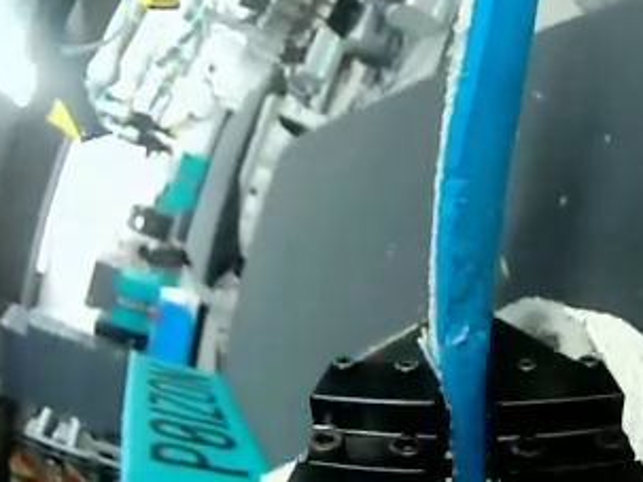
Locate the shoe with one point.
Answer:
(620,372)

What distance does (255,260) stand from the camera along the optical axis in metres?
0.703

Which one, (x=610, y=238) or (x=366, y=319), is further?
(x=366, y=319)

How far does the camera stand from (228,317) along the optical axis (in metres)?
1.386

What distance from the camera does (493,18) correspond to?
53mm

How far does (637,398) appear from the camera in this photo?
11.4 centimetres

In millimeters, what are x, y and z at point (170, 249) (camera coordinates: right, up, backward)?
(-1678, -144, -4773)

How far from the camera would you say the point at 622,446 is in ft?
0.205

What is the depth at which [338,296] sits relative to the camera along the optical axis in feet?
1.258

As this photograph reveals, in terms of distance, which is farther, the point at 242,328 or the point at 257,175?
the point at 257,175

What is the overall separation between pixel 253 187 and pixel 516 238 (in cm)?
124.9

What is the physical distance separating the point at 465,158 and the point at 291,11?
4.285 m

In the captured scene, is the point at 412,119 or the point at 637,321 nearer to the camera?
the point at 637,321

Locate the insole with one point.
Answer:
[493,45]

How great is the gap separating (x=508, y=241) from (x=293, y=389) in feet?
0.948

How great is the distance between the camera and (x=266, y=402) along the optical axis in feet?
1.620

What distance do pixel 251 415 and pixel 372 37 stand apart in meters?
2.084

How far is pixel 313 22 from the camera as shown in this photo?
12.458 ft

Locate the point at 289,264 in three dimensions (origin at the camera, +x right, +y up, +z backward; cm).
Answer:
(-3.8, -2.8, -53.5)
